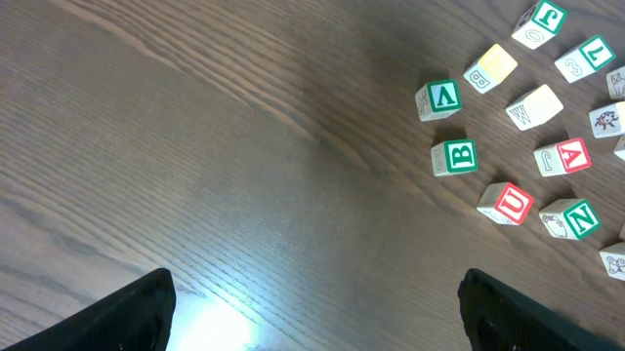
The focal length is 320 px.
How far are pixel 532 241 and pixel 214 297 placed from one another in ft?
1.057

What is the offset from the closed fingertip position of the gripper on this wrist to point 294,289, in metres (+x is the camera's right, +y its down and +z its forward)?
(-0.018, 0.075, 0.208)

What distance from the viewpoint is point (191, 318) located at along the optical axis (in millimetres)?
296

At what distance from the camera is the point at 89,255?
0.296m

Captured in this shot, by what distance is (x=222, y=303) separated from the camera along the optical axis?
0.299 meters

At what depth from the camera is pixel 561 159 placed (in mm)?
301

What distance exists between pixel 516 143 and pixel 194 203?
1.098 feet

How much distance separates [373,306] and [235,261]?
140 mm

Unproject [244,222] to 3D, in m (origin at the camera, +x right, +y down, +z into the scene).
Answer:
(-0.068, 0.045, 0.308)

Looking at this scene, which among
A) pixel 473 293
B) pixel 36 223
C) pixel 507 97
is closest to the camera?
pixel 473 293

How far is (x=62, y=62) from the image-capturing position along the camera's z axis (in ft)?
1.032

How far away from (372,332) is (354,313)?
0.082 feet

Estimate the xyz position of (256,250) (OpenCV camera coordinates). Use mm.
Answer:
(-56, 71, 306)

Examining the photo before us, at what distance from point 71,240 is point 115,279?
56mm

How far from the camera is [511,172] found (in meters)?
0.328

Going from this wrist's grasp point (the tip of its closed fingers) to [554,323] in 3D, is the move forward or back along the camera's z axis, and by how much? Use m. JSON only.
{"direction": "back", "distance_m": 0.032}

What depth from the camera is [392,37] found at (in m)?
0.337

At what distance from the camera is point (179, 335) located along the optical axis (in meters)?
0.294

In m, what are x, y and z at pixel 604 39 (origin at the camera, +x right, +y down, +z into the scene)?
(0.294, -0.139, 0.319)

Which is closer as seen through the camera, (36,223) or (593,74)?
(36,223)

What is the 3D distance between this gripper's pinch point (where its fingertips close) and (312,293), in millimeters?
224

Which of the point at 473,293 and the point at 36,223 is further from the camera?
the point at 36,223

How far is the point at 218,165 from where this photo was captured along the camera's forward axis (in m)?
0.312

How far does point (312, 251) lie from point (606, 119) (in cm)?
33.0

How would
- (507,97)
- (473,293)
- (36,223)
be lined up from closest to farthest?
(473,293), (36,223), (507,97)

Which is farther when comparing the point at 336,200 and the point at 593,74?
the point at 593,74

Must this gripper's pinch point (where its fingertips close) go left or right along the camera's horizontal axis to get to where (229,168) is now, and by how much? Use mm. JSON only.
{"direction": "left", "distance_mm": 83}
